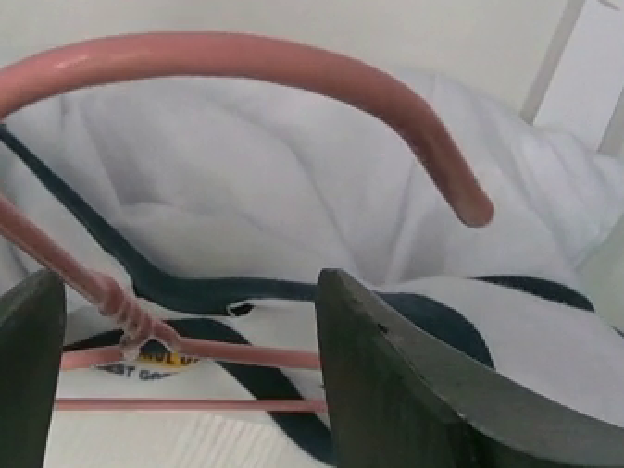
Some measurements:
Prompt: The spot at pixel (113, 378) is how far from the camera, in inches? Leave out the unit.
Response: 13.5

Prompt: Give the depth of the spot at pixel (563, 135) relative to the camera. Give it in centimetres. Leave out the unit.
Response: 31.5

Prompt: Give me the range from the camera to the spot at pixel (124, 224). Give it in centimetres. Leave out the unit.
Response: 27.1

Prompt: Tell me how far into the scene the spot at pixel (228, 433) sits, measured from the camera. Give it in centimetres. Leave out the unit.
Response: 33.7

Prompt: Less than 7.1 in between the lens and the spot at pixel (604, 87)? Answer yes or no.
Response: no

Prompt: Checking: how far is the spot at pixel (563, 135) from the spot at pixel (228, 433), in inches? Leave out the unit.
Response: 7.7

